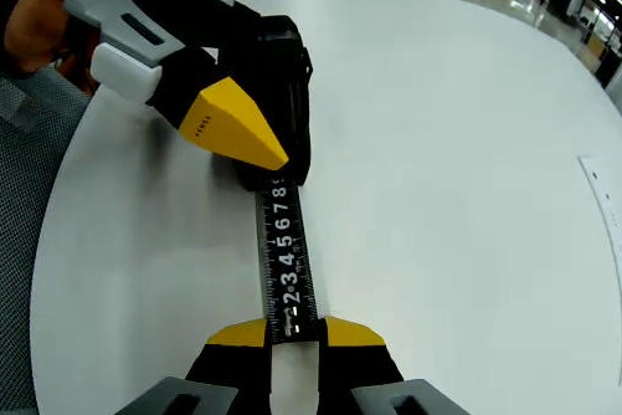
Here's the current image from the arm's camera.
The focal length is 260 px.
(1) Measure the width of the tape measure from the image. In cm, please. Digits only.
Solution: 2.1
(2) Please report the distance between the lens and the tape measure. In cm, please. Digits only.
Solution: 10.7
